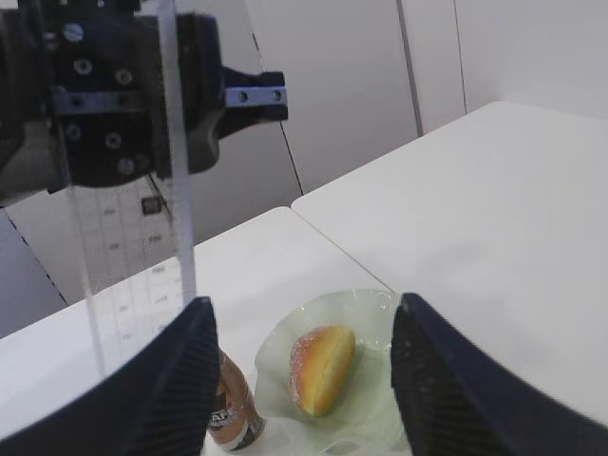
Figure out whether the spot at pixel (338, 32) or the spot at pixel (546, 61) is nearer the camera. the spot at pixel (546, 61)
Is the spot at pixel (462, 73) less than 2.5 m out from the lens? yes
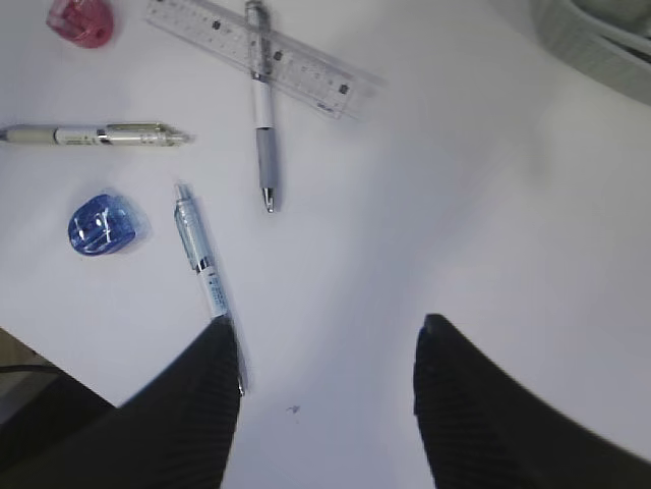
Is the spot at pixel (379, 83) less than 0.56 m out from the lens? yes
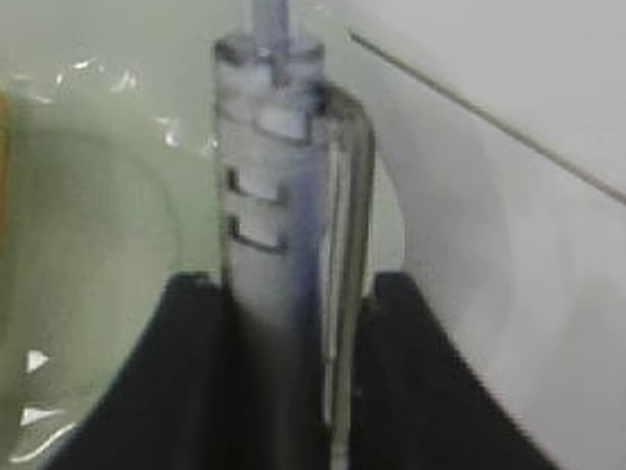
Is the spot at pixel (337, 7) less than 0.9 m out from the lens? yes
